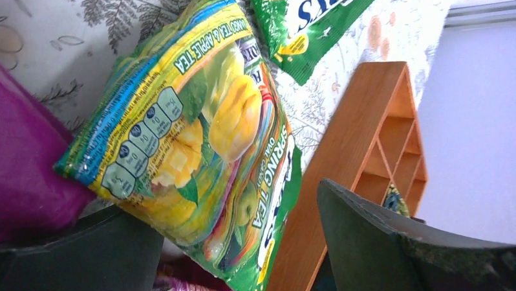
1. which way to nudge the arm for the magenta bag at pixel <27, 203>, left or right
left
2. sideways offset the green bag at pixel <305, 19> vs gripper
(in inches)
right 1.7in
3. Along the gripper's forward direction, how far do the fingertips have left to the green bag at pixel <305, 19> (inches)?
4.5in
